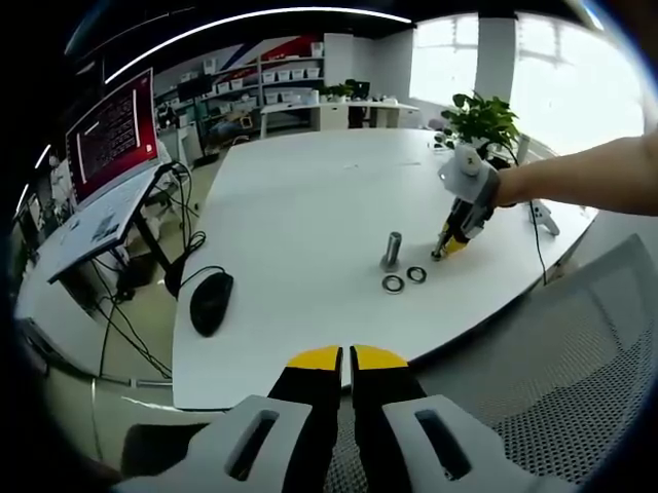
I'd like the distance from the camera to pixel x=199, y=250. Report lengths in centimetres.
It's roughly 39.4 cm from the lens.
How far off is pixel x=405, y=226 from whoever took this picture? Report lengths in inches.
It's about 17.6 in away.
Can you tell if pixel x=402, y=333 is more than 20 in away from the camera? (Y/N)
N
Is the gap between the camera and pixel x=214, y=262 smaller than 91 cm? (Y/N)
Y
